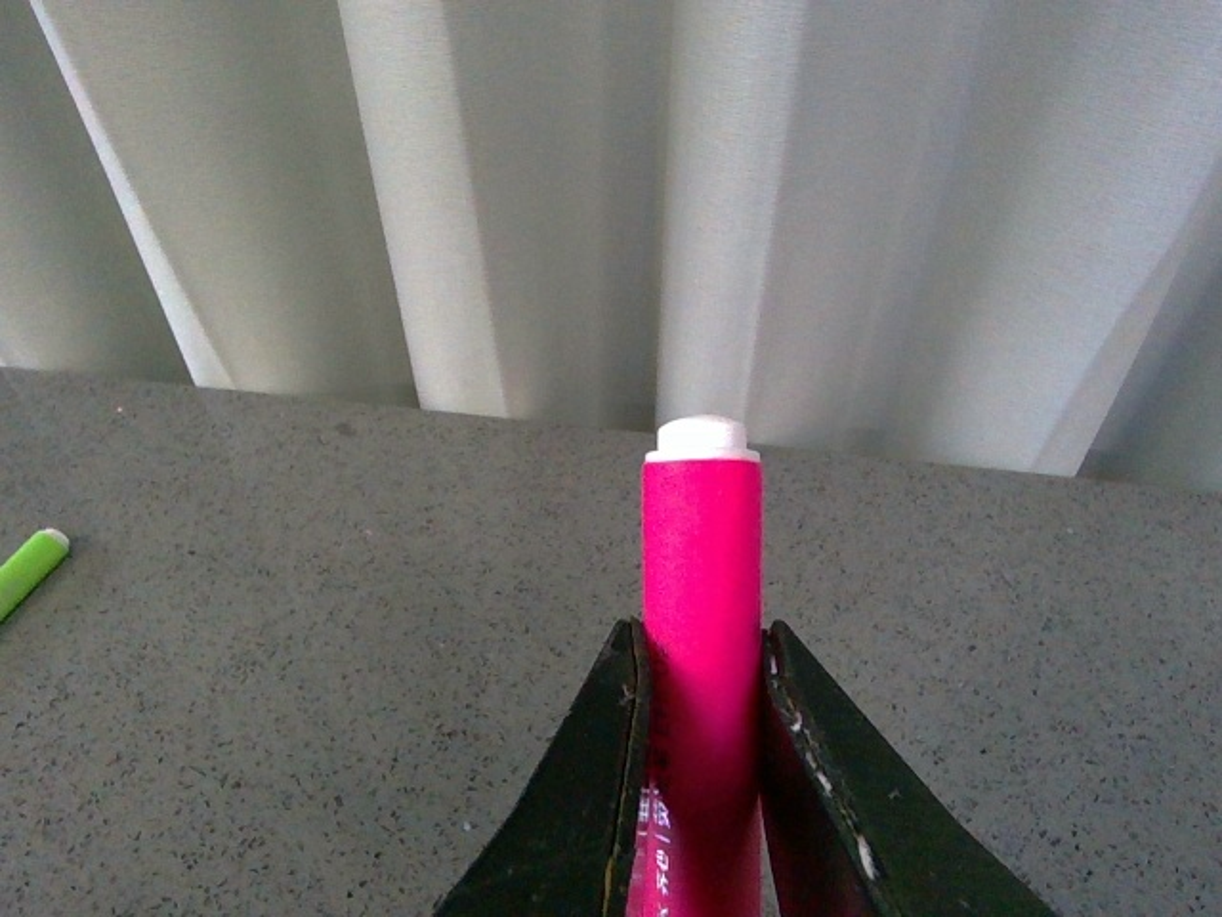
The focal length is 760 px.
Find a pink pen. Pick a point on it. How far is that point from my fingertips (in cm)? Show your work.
Where the fingertips would meet: pixel (671, 638), depth ≈ 10.0 cm
Pink pen: pixel (697, 830), depth ≈ 8.6 cm
Forward = object depth - fingertip depth = 8.6 - 10.0 = -1.4 cm
Right of the fingertips ≈ 0.2 cm
Down from the fingertips ≈ 1.9 cm
Straight-line distance = √(forward² + right² + down²) = √((-1.4)² + 0.2² + 1.9²) = 2.4 cm
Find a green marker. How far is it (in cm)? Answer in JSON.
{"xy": [41, 554], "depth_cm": 35.2}
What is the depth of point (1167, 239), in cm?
31.0
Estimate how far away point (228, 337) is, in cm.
44.4
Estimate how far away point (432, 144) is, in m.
0.336
